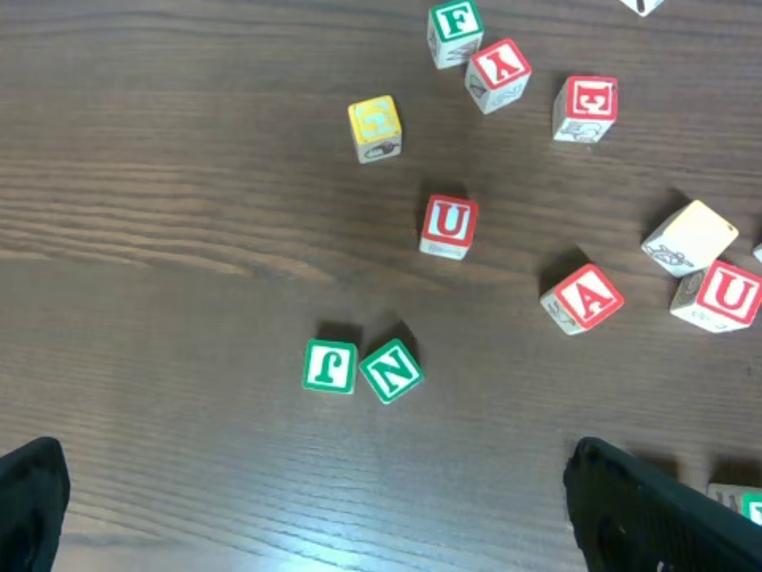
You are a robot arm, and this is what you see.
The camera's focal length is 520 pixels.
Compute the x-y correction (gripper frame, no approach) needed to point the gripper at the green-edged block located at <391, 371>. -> Aligning the claw with the green-edged block located at <391, 371> in the gripper's own frame takes 1.9 in to the right and 4.3 in down.
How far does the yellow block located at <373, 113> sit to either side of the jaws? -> Around 1.6 in to the right.
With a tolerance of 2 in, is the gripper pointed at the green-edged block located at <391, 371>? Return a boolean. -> False
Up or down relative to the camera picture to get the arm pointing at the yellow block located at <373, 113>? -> Move up in the image.
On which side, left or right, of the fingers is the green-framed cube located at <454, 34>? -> Looks like right.
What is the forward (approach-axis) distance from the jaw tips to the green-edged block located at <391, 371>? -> Roughly 7.3 in.
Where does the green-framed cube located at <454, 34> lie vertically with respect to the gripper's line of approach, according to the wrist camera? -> The green-framed cube located at <454, 34> is 2.9 in up.
